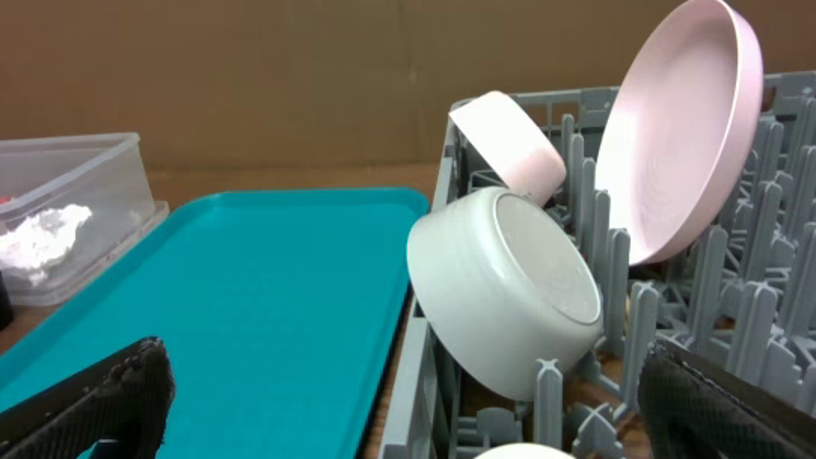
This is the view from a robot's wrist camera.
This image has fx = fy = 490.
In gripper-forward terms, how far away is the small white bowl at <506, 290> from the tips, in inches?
4.4 inches.

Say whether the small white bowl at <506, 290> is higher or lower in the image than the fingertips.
The small white bowl at <506, 290> is higher in the image.

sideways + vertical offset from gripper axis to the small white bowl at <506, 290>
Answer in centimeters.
It's 4.6 centimeters to the right and 6.4 centimeters down in the gripper's frame.

